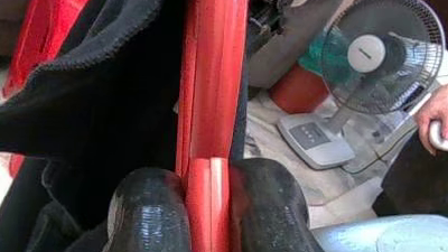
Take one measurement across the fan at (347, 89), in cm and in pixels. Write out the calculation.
Real size ≈ 59.1 cm
Edges: (291, 146), (429, 8)
Apparent size = √((429 - 291)² + (146 - 8)²) = 195 px
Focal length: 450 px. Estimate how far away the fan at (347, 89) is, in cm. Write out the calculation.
Distance = focal length × real size / apparent size = 450 × 59.1 / 195 = 136.4 cm
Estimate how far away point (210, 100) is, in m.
0.084
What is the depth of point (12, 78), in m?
1.137
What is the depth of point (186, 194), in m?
0.085
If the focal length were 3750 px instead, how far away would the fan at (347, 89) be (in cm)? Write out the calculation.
Distance = focal length × real size / apparent size = 3750 × 59.1 / 195 = 1136.5 cm
